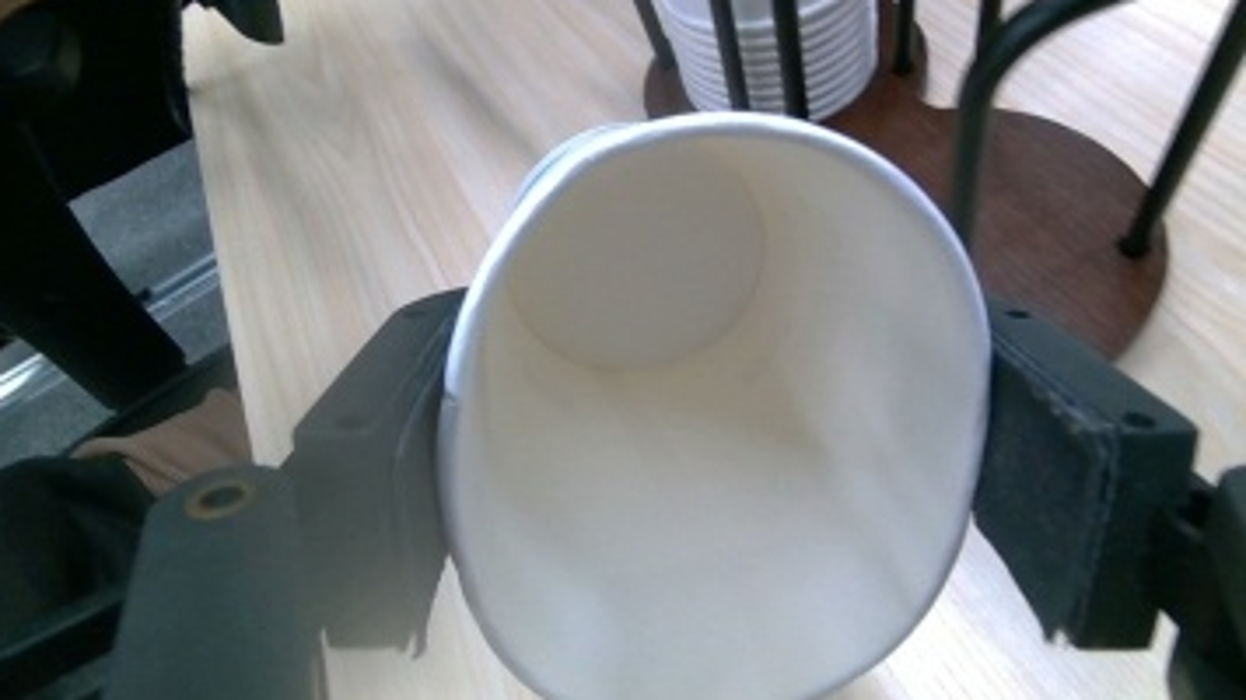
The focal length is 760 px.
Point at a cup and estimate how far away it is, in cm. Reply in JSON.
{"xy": [743, 474], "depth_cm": 11.5}
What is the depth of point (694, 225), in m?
0.14
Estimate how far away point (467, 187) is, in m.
0.31
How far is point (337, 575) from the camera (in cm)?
6.8
